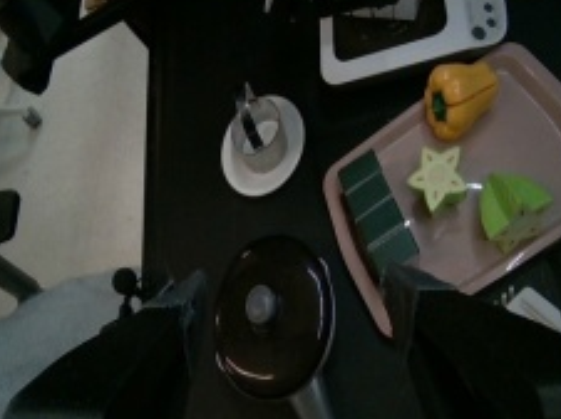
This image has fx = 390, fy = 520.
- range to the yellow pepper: 35.9 cm
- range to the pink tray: 36.5 cm
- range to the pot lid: 32.7 cm
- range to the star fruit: 34.5 cm
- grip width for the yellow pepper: 6.0 cm
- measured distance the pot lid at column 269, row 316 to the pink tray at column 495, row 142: 24.6 cm
